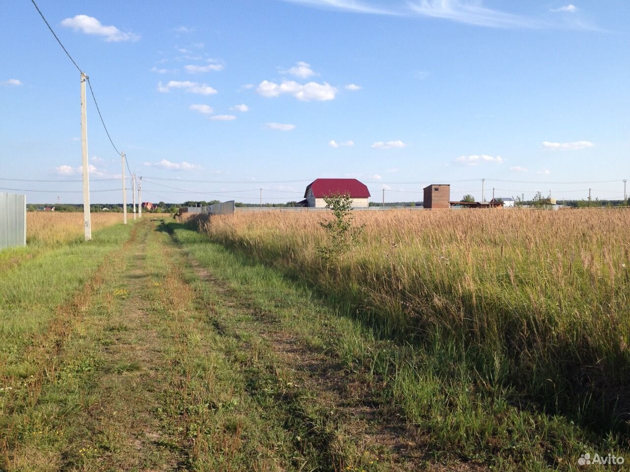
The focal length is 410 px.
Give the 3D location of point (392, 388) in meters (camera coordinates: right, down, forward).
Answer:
(0.69, 1.38, 3.74)

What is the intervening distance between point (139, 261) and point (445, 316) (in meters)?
10.9

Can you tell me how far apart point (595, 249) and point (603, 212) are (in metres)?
6.27

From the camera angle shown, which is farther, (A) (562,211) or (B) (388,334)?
(A) (562,211)

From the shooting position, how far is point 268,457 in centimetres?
286

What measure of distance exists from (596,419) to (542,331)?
1.19m

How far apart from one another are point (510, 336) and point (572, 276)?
1.13 meters

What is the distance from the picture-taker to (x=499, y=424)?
3119mm

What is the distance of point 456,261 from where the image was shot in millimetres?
6258

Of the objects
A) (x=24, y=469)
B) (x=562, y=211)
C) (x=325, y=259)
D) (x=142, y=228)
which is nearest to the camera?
(x=24, y=469)

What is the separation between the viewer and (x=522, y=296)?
4.74 meters

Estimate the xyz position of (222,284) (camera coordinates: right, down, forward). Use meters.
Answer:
(-2.08, 1.08, 9.27)

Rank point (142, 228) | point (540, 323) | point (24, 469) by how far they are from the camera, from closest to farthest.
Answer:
point (24, 469) → point (540, 323) → point (142, 228)

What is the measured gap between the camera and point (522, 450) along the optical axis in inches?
111

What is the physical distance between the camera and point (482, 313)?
15.9 ft

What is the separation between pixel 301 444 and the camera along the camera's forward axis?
3039mm

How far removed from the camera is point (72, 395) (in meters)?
3.69

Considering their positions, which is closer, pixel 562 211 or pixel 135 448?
pixel 135 448

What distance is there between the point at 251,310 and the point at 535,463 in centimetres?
495

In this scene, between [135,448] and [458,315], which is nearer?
[135,448]

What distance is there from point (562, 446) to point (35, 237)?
22.0 m

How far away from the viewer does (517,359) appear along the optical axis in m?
4.16

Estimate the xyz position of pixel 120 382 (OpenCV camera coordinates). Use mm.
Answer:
(-1905, 1437, 4066)
